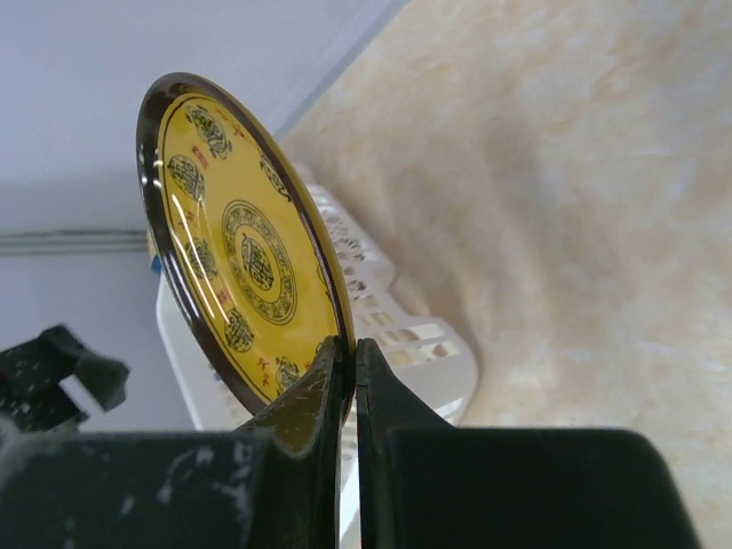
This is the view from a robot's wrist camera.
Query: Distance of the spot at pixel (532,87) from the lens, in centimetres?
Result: Somewhere near 33.0 cm.
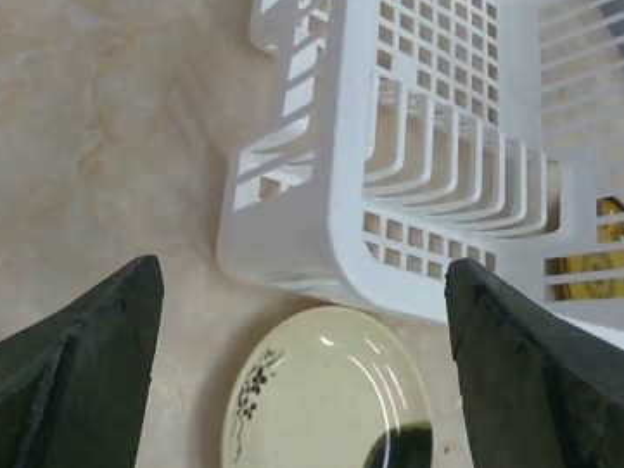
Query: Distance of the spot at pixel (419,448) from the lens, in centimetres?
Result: Somewhere near 43.4 cm.
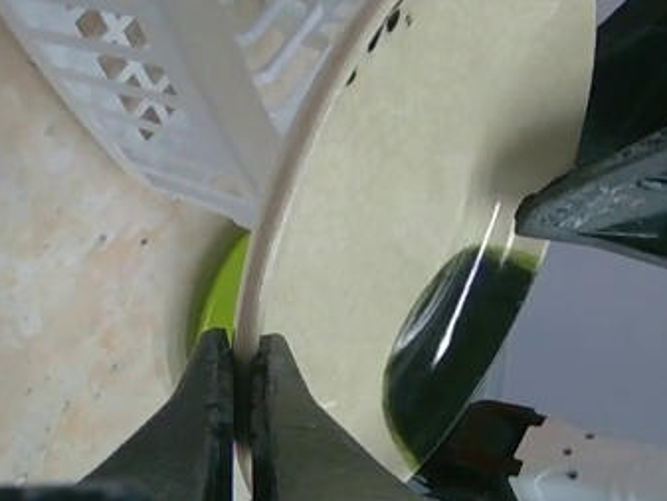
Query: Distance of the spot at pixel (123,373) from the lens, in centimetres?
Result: Somewhere near 42.0 cm.
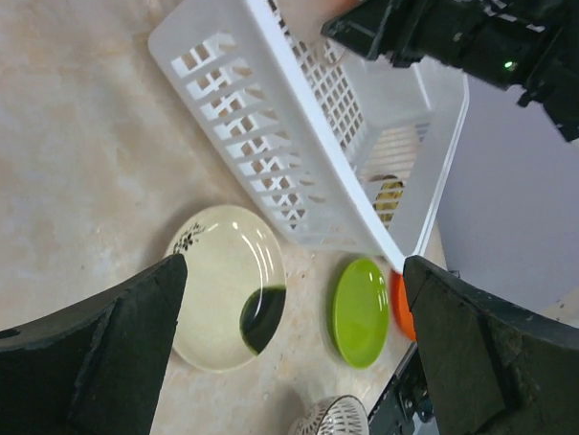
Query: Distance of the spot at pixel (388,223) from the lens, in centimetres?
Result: Somewhere near 41.1 cm.
